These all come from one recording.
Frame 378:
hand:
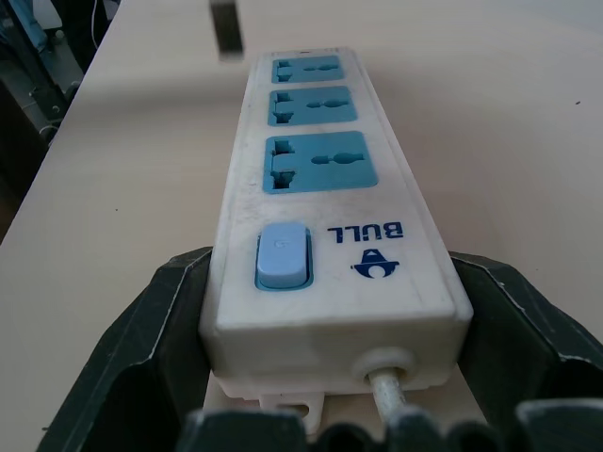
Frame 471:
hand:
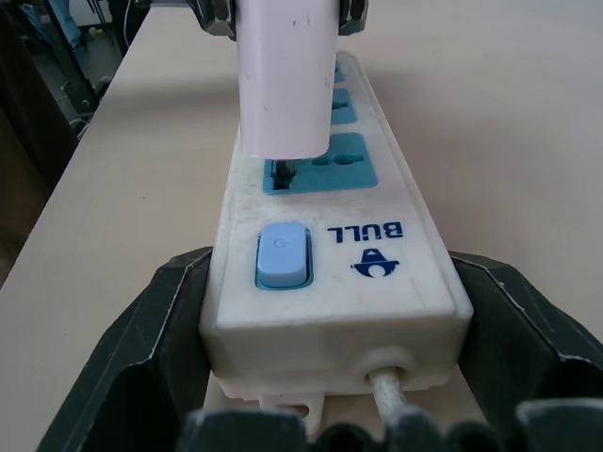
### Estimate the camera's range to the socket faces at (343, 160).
I'd estimate 0.111 m.

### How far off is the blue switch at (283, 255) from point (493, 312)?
It comes to 0.042 m.

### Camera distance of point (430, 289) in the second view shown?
About 0.073 m.

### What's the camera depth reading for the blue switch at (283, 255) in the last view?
0.078 m.

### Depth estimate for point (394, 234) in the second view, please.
Looks like 0.084 m.

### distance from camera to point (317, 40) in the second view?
Roughly 0.076 m from the viewpoint.

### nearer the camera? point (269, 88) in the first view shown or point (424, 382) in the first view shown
Point (424, 382) in the first view shown is closer to the camera.

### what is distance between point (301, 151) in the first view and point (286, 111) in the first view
roughly 0.028 m

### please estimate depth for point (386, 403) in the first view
I'd say 0.073 m.

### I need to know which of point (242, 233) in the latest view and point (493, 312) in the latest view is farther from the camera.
point (242, 233) in the latest view

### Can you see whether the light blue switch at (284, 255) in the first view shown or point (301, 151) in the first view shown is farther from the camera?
Point (301, 151) in the first view shown lies farther out.

